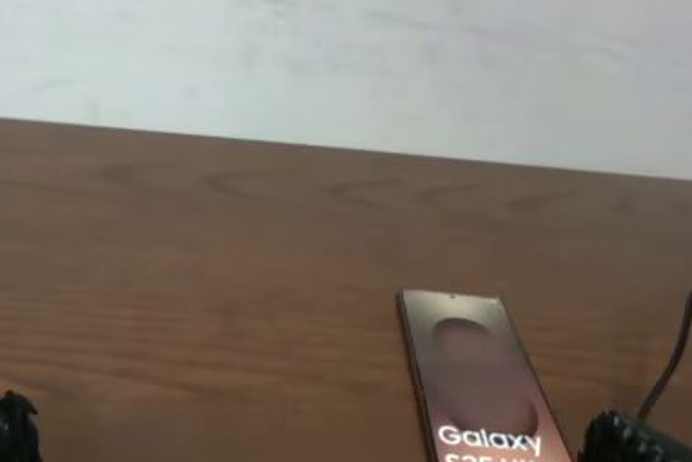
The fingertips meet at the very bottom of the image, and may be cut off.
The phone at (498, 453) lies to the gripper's right.
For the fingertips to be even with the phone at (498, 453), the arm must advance 0.15 m.
